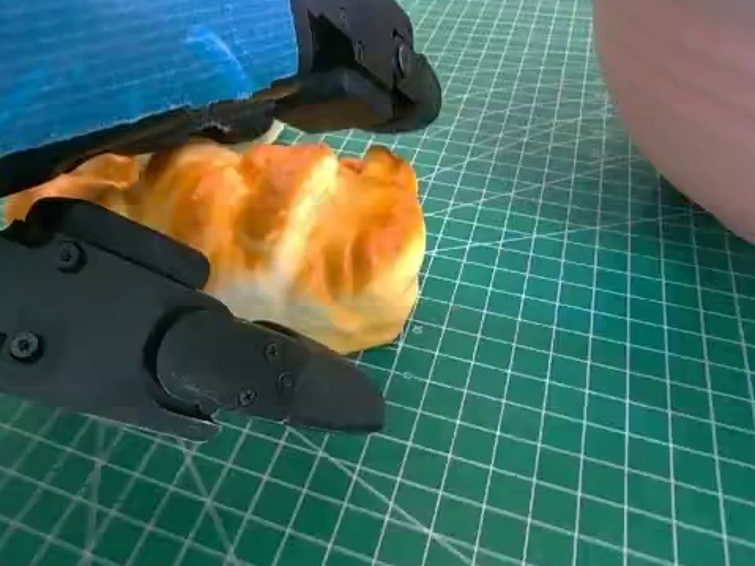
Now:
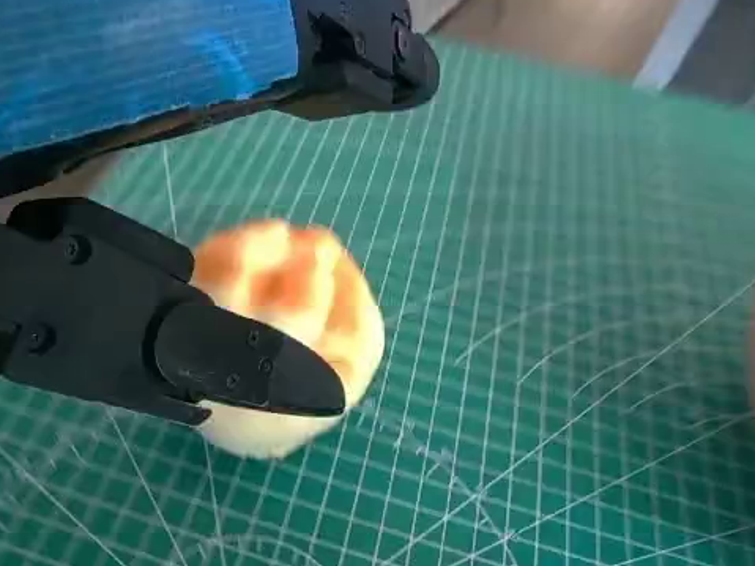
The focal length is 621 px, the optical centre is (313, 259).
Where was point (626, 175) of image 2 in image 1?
[576, 22]
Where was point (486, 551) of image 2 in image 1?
hidden
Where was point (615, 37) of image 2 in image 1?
hidden
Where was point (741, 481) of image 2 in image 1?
[642, 195]
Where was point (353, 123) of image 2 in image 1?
hidden
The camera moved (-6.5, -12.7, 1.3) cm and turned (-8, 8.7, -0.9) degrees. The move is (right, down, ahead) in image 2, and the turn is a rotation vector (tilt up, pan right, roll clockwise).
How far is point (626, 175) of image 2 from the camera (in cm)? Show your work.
Match in image 1: (576, 22)
Lens distortion: small
Corrected for the turn = (576, 22) rotated by (8, -8.7, 0.9) degrees = (488, -64)
Disparity in y = -64 - 175 = -239 px
Pixels from centre = -64 - 259 = -323 px
Depth = (focal length * move down - pixels from centre * move ahead) / disparity = (621 * (-12.7) - (-323) * 1.3) / (-239) = (-7886.7 - (-419.9)) / (-239) = -7466.8 / (-239) = 31.2 cm
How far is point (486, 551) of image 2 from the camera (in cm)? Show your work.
Match in image 1: hidden, so can't triangulate
Estimated depth ~ 18.7 cm
